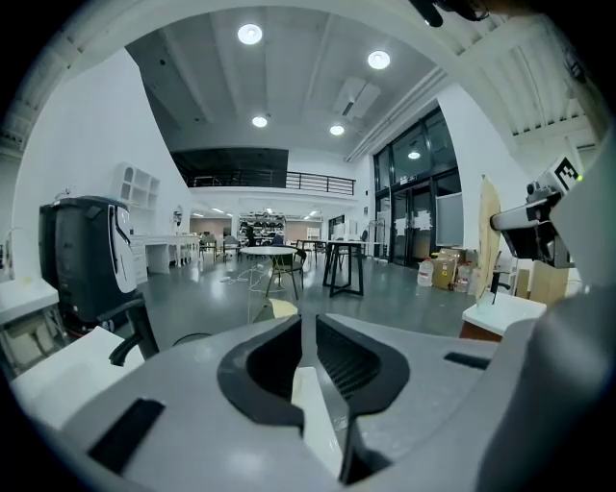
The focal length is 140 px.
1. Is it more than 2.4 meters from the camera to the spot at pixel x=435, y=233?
yes
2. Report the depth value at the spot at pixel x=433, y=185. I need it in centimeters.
About 306.1 centimeters.
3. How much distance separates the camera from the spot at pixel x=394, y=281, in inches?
105.0 inches, roughly.
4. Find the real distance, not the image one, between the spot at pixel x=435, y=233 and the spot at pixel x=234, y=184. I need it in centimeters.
Estimated: 805.3 centimeters.
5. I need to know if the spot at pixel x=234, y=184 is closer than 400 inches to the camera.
yes
